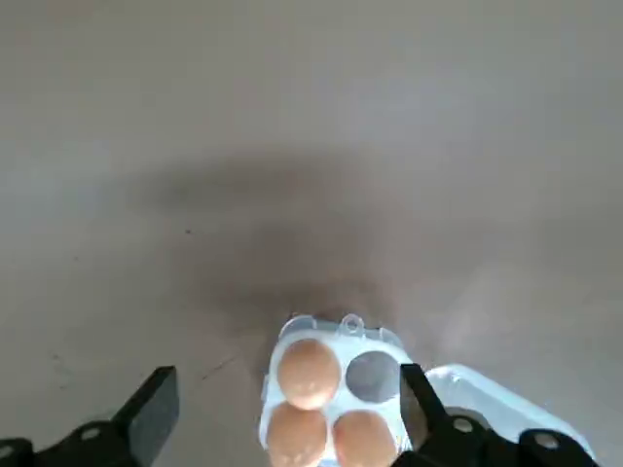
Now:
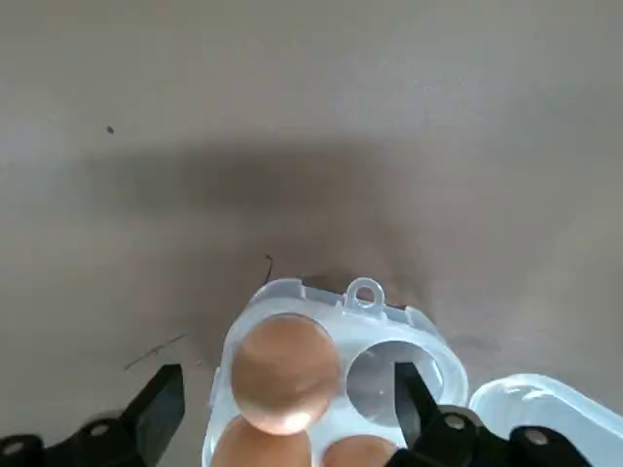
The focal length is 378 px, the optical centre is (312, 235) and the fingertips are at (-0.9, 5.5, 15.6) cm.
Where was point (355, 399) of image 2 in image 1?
[352, 388]
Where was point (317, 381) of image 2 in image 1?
[327, 378]
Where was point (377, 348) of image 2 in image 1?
[361, 356]
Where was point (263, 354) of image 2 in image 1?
[295, 364]
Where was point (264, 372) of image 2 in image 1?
[296, 374]
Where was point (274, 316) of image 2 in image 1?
[299, 341]
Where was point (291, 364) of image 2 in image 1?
[311, 369]
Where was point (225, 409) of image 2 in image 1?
[275, 398]
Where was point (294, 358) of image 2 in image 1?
[313, 365]
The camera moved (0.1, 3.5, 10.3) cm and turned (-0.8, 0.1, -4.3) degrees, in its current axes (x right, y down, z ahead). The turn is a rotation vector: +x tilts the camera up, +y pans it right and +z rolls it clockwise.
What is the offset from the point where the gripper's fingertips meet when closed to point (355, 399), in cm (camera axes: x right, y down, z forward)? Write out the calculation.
In image 1: (352, 388)
Lens distortion: small
Without the rotation = (352, 388) rotated by (0.8, -0.1, 4.3) degrees = (340, 384)
Shift in x = 340 − 355 = -15 px
Pixels from centre = 340 − 312 = 28 px
Depth = (focal length × move right − pixels from centre × move ahead) ÷ shift = (378 × 0.1 − 28 × 10.3) ÷ (-15) = (37.8 − 288.4) ÷ (-15) = -250.6 ÷ (-15) = 16.7 cm
Right of the camera = (x − centre x) × depth ÷ focal length = (355 − 312) × 16.7 ÷ 378 = 1.9 cm
Down from the camera = (y − centre y) × depth ÷ focal length = (399 − 235) × 16.7 ÷ 378 = 7.2 cm
Offset = (right, down, depth) − fingertips = (1.9, 7.2, 16.7) − (-0.9, 5.5, 15.6) = (2.8, 1.7, 1.1) cm
Between the fingers? no
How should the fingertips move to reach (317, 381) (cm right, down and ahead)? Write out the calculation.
In image 1: (327, 378)
Lens distortion: small
Without the rotation = (327, 378) rotated by (0.8, -0.1, 4.3) degrees = (316, 373)
Shift in y = 373 − 381 = -8 px, too small to triangulate
Estimated depth ≈ 13.8 cm
Right of the camera = (x − centre x) × depth ÷ focal length = (317 − 312) × 13.8 ÷ 378 = 0.2 cm
Down from the camera = (y − centre y) × depth ÷ focal length = (381 − 235) × 13.8 ÷ 378 = 5.3 cm
Offset = (right, down, depth) − fingertips = (0.2, 5.3, 13.8) − (-0.9, 5.5, 15.6) = (1.1, -0.2, -1.8) cm
Between the fingers? yes
